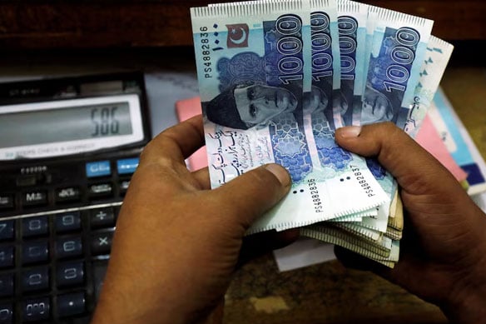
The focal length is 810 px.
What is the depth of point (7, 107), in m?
0.540
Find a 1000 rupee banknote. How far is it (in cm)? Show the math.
Position in the image: (427, 84)
Edge pixels: (409, 134), (443, 40)
Size in the image = √((443 − 409)² + (134 − 40)²) = 100 px
Real size ≈ 6.3 cm
Depth = focal length × real size / size in the image = 810 × 6.3 / 100 = 51.0 cm
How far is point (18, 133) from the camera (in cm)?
53.7
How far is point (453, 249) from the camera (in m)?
0.499
